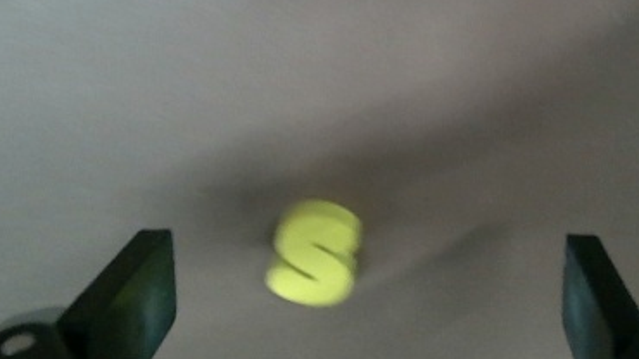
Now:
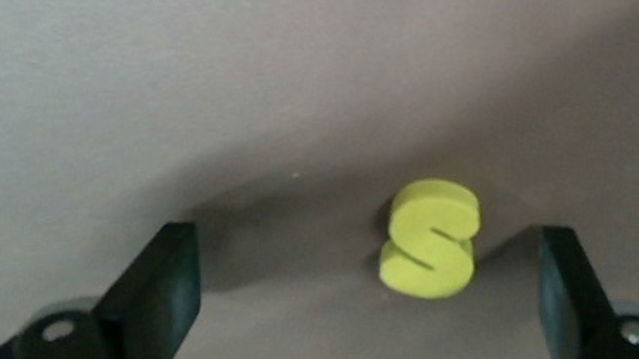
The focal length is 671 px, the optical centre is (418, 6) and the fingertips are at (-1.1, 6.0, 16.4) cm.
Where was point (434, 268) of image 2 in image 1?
[317, 279]
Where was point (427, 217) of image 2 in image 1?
[311, 234]
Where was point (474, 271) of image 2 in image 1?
[355, 283]
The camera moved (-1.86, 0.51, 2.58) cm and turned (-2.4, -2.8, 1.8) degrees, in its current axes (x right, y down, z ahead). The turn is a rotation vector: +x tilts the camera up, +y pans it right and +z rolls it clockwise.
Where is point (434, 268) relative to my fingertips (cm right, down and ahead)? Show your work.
In image 1: (317, 279)
Lens distortion: small
With the camera's turn undone = (317, 279) rotated by (2.4, 2.8, -1.8) degrees = (360, 248)
Parallax in x = 360 - 434 = -74 px
Pixels from centre = 360 - 418 = -58 px
Depth = (focal length · move right - pixels from centre · move ahead) / parallax = (671 · (-1.86) - (-58) · 2.58) / (-74) = (-1248.06 - (-149.64)) / (-74) = -1098.42 / (-74) = 14.8 cm
Right of the camera = (x - centre x) · depth / focal length = (434 - 418) · 14.8 / 671 = 0.4 cm
Down from the camera = (y - centre y) · depth / focal length = (268 - 6) · 14.8 / 671 = 5.8 cm
From the fingertips = (right, down, depth) - fingertips = (0.4, 5.8, 14.8) - (-1.1, 6.0, 16.4) = (1.5, -0.2, -1.6) cm
If I closed now, would that point be between the fingertips? yes
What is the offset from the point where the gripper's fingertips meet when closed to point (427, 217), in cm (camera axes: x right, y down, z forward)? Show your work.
In image 1: (311, 234)
Lens distortion: small
With the camera's turn undone = (311, 234) rotated by (2.4, 2.8, -1.8) degrees = (352, 204)
Parallax in x = 352 - 427 = -75 px
Pixels from centre = 352 - 418 = -66 px
Depth = (focal length · move right - pixels from centre · move ahead) / parallax = (671 · (-1.86) - (-66) · 2.58) / (-75) = (-1248.06 - (-170.28)) / (-75) = -1077.78 / (-75) = 14.4 cm
Right of the camera = (x - centre x) · depth / focal length = (427 - 418) · 14.4 / 671 = 0.2 cm
Down from the camera = (y - centre y) · depth / focal length = (217 - 6) · 14.4 / 671 = 4.5 cm
From the fingertips = (right, down, depth) - fingertips = (0.2, 4.5, 14.4) - (-1.1, 6.0, 16.4) = (1.3, -1.5, -2.0) cm
If I closed now, would that point be between the fingertips? maybe
